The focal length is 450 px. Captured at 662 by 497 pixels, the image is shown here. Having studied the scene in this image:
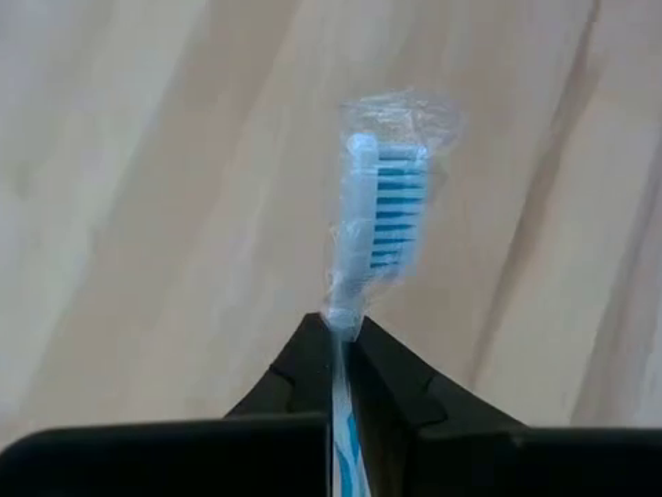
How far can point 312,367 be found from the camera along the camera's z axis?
7.7cm

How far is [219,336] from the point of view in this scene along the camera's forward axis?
20.4 cm

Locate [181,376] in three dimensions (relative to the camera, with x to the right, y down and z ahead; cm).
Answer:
(-6.9, 5.9, 20.1)

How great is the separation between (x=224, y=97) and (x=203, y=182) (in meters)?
0.05

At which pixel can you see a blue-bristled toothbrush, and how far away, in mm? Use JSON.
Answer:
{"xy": [378, 236], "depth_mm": 91}

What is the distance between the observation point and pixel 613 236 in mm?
212

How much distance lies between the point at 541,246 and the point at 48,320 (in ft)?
0.77

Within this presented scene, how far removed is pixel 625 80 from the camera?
8.84 inches

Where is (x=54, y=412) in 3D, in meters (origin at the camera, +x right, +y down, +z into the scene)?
(-0.129, 0.076, 0.197)

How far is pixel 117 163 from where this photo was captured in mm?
218

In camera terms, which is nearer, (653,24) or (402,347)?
(402,347)

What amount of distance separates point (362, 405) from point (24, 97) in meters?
0.24

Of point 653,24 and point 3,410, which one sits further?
point 653,24

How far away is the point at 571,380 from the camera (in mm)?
201

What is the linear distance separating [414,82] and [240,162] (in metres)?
0.10

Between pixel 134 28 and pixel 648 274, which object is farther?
pixel 134 28

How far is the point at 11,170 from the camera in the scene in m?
0.22

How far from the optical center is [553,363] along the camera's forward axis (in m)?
0.20
